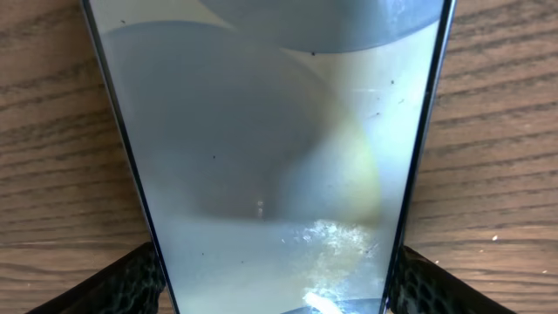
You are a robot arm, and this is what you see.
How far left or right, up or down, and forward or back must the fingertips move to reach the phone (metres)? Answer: left: 0.001 / up: 0.057 / back: 0.003
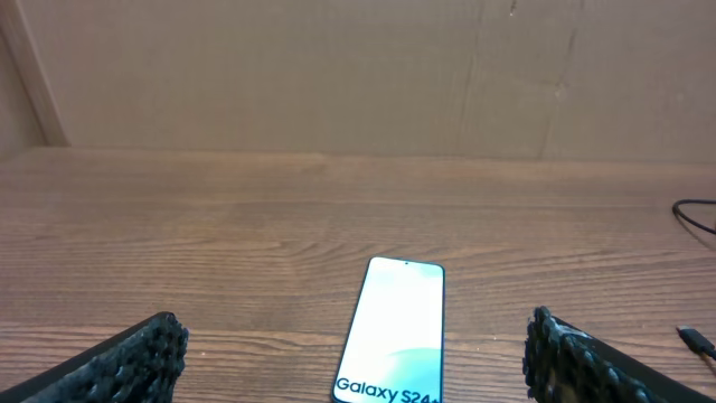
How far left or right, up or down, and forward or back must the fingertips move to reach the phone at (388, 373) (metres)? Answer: right: 0.022 / down: 0.151 / forward: 0.108
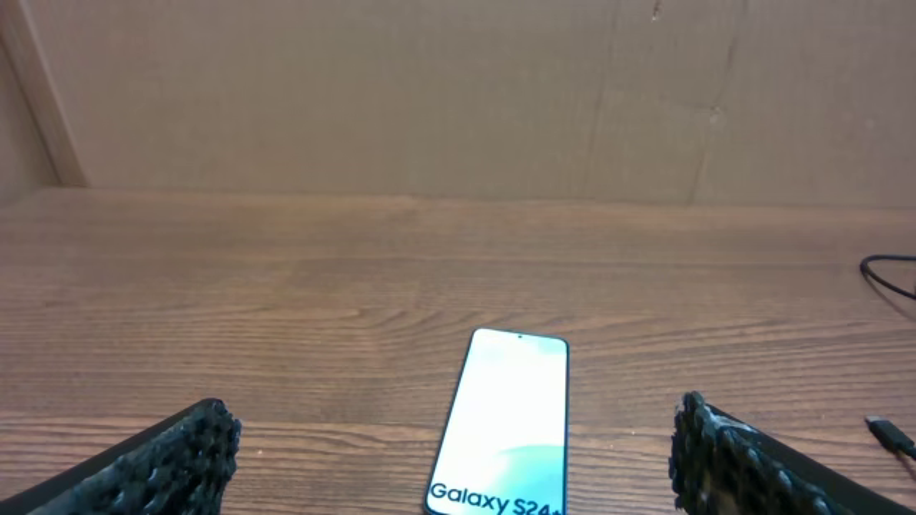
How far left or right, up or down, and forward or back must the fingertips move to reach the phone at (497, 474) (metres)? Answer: right: 0.022 / down: 0.151 / forward: 0.110
